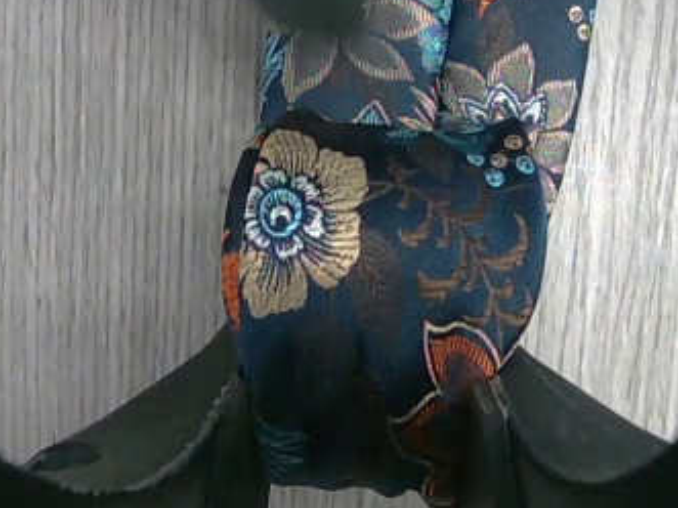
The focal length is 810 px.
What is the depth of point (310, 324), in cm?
9.5
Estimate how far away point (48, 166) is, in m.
0.152
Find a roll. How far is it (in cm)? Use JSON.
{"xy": [375, 304], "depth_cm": 9.6}
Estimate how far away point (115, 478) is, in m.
0.065
